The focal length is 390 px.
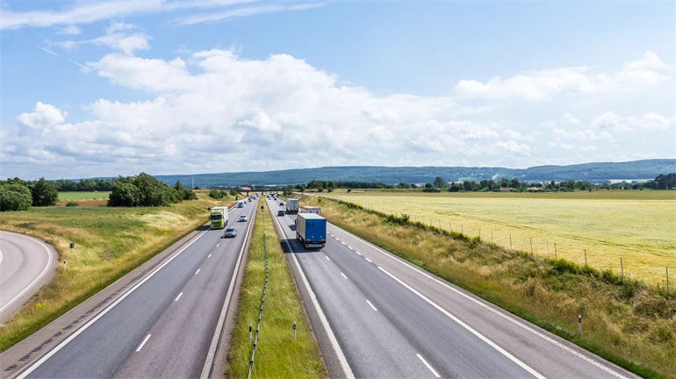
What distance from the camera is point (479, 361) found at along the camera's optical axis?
1492cm

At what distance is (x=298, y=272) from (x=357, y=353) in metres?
15.7

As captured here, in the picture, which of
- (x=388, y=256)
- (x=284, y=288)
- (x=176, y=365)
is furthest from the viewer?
(x=388, y=256)

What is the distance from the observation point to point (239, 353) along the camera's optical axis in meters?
15.4

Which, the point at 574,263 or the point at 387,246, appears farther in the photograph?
the point at 387,246

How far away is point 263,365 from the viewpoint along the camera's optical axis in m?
14.3

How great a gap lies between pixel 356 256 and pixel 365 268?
530 centimetres

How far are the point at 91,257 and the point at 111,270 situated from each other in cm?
712

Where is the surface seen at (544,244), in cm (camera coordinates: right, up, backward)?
(1970, -523, -3741)

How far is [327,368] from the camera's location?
14.5m

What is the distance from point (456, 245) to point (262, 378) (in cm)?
2848

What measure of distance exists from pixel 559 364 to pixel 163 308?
19.3 meters

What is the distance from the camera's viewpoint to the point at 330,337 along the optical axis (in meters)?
17.4

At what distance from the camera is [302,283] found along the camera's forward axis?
27.1 m

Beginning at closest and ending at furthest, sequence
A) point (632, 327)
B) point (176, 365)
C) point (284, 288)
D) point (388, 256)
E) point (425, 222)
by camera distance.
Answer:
point (176, 365)
point (632, 327)
point (284, 288)
point (388, 256)
point (425, 222)

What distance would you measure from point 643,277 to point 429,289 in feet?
41.3

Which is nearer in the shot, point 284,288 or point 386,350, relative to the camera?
point 386,350

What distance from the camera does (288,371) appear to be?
547 inches

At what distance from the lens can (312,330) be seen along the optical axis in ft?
60.0

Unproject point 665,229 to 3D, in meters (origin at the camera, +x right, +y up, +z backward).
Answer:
(39.36, -4.79, -47.12)

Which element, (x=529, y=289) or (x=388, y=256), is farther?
(x=388, y=256)

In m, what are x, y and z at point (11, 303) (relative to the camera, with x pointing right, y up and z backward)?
(-21.70, -7.62, -26.12)

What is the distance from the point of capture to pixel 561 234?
44.3 m
